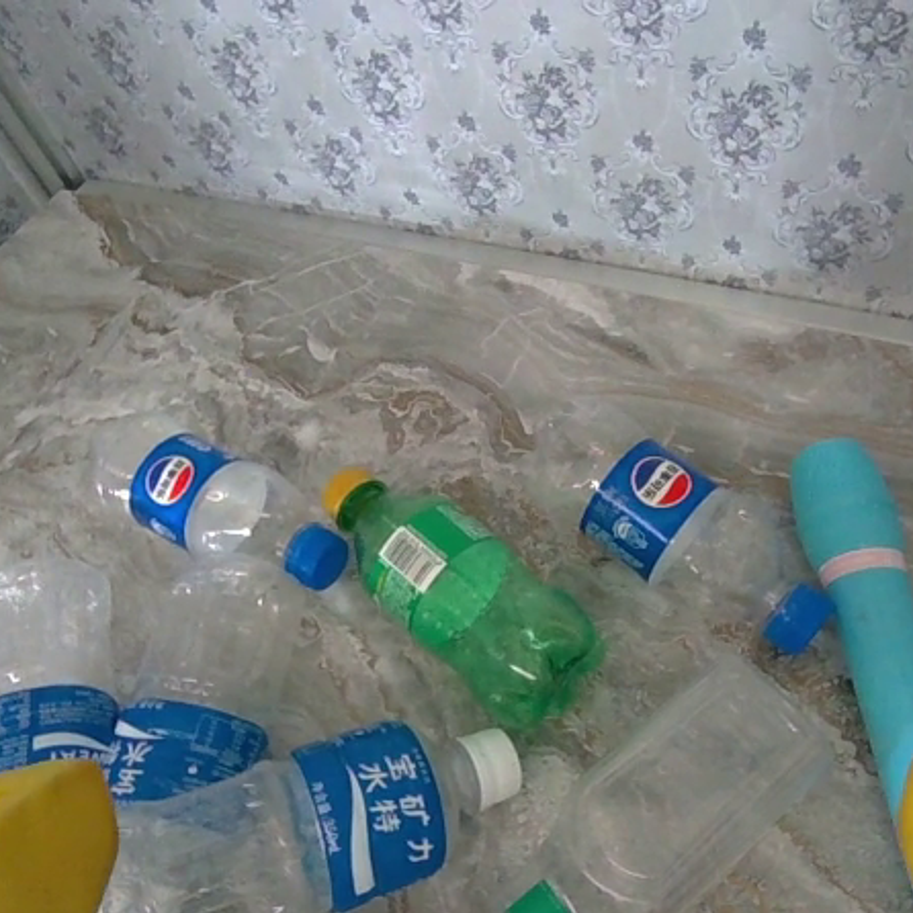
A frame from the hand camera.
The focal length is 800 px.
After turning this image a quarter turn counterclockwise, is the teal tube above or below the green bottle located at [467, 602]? above
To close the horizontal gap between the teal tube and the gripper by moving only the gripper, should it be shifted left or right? right
